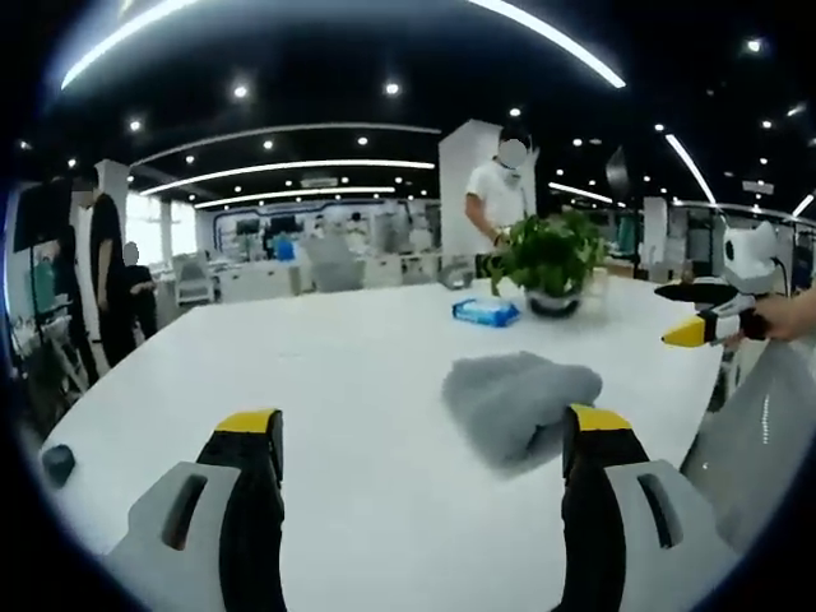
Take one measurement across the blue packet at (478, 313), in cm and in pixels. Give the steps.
Physical size ≈ 18.4 cm
Edge pixels: (453, 313), (519, 313)
Apparent size = 519 - 453 = 66 px
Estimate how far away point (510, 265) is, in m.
0.728
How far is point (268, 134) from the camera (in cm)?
310.3
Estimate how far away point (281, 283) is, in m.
2.294
